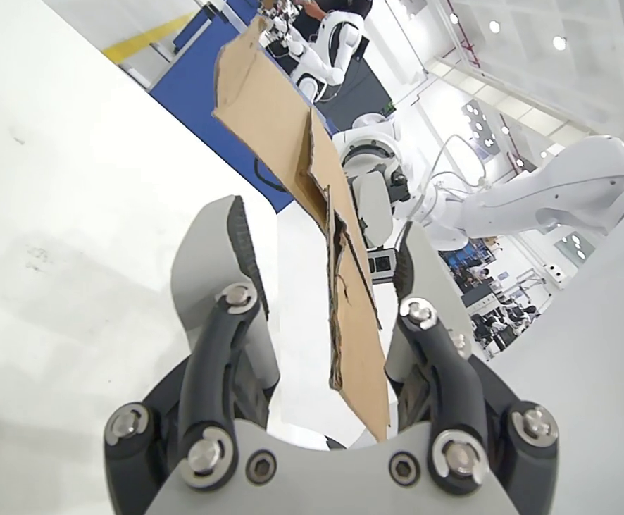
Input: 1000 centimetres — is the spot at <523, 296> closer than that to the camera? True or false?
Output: True
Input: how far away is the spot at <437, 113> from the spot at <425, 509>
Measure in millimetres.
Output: 6716 millimetres
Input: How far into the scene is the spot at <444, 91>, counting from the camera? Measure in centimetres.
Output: 575.8 centimetres
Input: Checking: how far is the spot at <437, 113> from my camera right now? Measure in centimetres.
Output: 579.9 centimetres
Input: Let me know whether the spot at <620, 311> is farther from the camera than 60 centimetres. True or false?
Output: False
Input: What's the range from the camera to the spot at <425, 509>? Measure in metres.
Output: 0.055 metres
